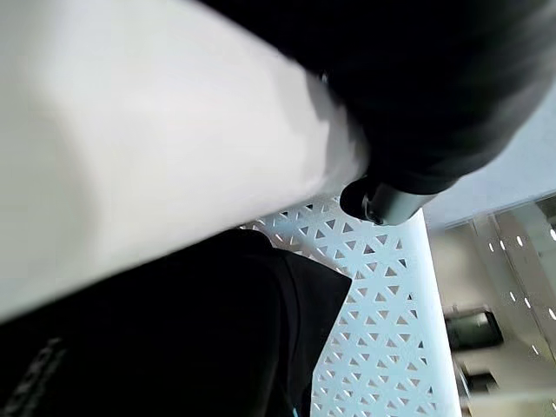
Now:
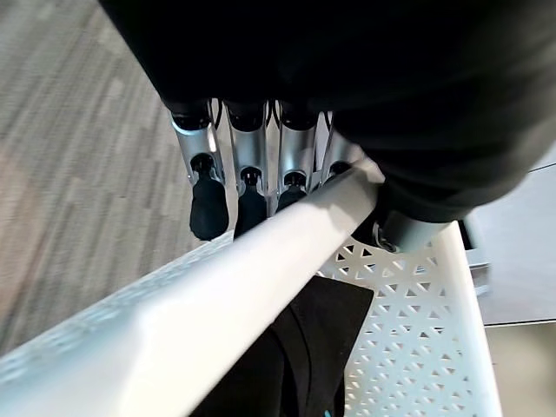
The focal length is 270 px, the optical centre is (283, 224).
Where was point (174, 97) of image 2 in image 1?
moved
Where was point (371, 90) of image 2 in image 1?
on the gripper
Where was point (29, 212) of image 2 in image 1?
out of view
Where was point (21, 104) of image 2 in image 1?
out of view
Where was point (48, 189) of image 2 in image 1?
out of view
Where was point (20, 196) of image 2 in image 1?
out of view
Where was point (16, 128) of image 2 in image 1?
out of view
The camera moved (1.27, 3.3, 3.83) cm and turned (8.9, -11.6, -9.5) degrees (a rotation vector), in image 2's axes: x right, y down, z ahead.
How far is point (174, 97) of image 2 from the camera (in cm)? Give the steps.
Same point in image 1: it moved, so can't triangulate
Depth by eye ≈ 8.2 cm
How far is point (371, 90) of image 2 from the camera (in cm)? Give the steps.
Same point in image 1: it moves with the camera, so can't triangulate
Depth by eye ≈ 5.9 cm
